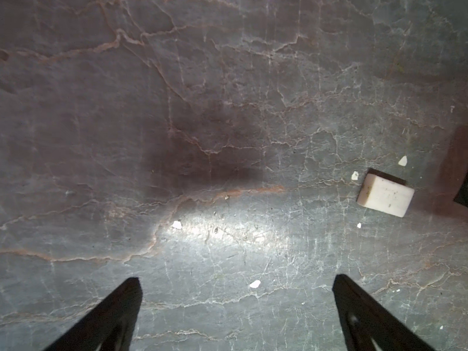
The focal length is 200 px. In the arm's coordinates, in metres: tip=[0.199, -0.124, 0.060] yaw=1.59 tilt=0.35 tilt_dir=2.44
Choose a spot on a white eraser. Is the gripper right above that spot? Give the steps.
White eraser: at (386, 196)
Going straight down, the gripper lands at: (220, 232)
Gap right in the picture ~ 0.133 m
Gap up in the picture ~ 0.019 m
Picture right, in the arm's axes = (cos(yaw), sin(yaw)) = (cos(1.59), sin(1.59)) = (-0.019, 1.000)
Picture up, in the arm's axes = (-sin(yaw), cos(yaw)) = (-1.000, -0.019)
Move = gap right * picture right + gap up * picture up = 0.133 * (-0.019, 1.000) + 0.019 * (-1.000, -0.019) = (-0.022, 0.133) m
Target = tip + move = (0.199, -0.124) + (-0.022, 0.133) = (0.177, 0.009) m
Distance to move = sqrt((-0.022)**2 + 0.133**2) = 0.135 m
Lined up (within 0.02 m)? 0.135 >= 0.02, so no
